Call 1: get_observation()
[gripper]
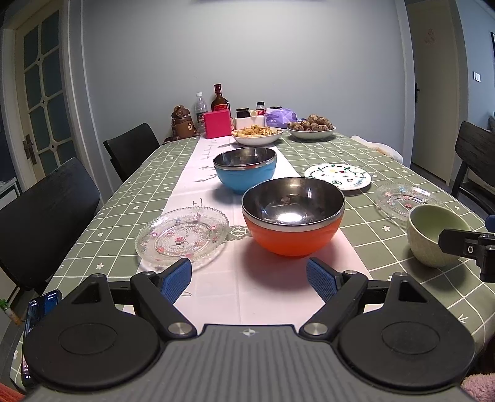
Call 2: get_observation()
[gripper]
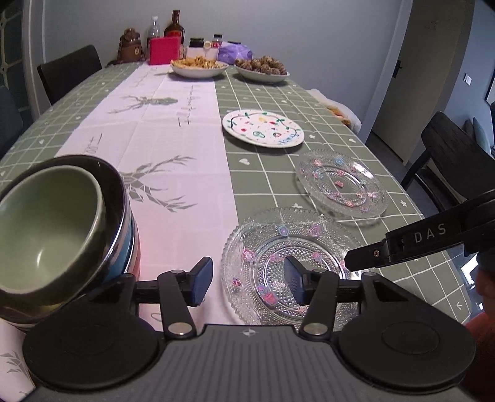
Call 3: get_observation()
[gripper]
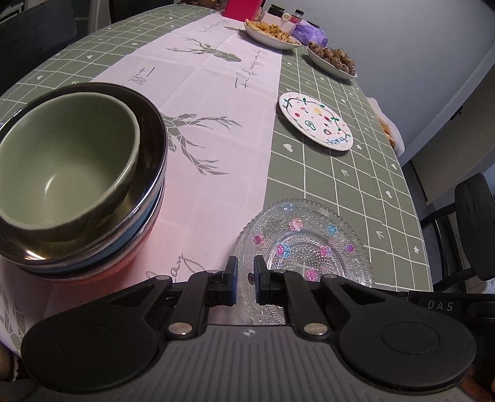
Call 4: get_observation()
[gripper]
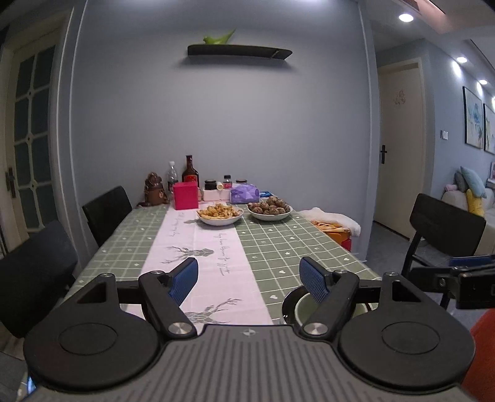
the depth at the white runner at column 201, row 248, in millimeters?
706 mm

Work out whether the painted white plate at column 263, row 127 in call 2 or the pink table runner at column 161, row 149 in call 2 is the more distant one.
the painted white plate

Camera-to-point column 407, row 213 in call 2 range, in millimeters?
302 mm

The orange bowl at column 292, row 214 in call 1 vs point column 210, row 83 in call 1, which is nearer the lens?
the orange bowl at column 292, row 214 in call 1

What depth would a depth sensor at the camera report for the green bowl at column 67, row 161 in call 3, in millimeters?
124 mm

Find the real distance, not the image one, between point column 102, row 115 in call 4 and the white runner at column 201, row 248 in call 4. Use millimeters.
1057 mm

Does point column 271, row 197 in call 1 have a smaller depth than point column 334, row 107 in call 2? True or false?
true

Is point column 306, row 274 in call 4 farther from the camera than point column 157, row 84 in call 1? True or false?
false

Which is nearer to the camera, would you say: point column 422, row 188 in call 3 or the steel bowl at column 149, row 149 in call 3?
the steel bowl at column 149, row 149 in call 3

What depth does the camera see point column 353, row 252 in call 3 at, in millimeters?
208 mm

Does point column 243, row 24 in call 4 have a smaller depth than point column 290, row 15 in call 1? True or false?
false

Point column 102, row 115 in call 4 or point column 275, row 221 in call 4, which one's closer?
point column 275, row 221 in call 4

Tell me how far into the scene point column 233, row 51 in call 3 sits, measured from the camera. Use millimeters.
452 mm

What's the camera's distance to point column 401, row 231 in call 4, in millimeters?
2411 mm

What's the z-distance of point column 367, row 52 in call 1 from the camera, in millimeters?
1071 mm

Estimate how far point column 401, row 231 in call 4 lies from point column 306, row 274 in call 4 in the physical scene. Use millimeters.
2952 mm

